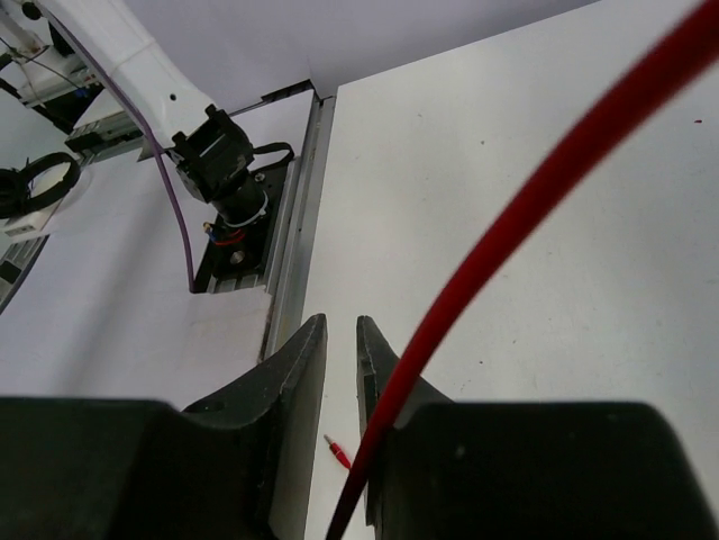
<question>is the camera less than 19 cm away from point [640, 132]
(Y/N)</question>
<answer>N</answer>
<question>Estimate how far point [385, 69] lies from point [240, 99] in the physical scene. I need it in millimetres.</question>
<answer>Just about 271 mm.</answer>
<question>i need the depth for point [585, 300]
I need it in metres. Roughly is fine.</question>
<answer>0.36 m or so.</answer>
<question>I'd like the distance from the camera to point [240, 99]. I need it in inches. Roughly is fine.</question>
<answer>32 in or so.</answer>
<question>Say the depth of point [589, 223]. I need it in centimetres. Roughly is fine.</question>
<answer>It's 40 cm away.</answer>
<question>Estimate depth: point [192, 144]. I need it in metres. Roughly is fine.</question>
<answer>Approximately 0.45 m.</answer>
